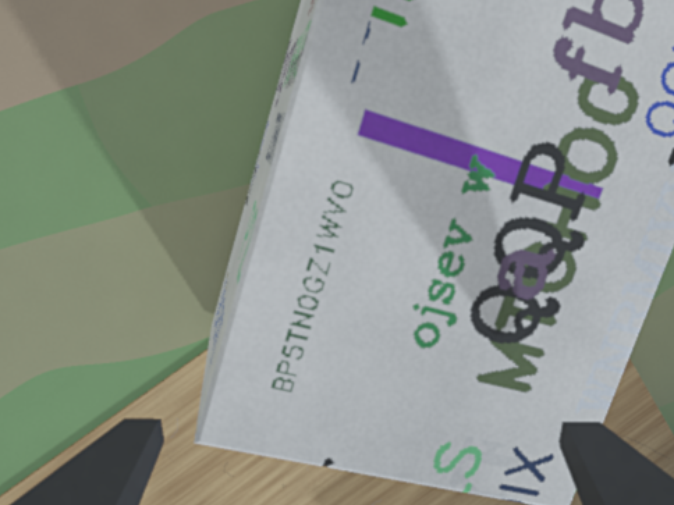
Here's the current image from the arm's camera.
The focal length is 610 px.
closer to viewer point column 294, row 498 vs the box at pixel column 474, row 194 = The box at pixel column 474, row 194
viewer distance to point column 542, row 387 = 0.107 m
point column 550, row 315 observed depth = 0.104 m
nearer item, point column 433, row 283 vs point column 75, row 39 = Point column 433, row 283
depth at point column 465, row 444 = 0.107 m
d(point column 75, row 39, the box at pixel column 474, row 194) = 0.101 m
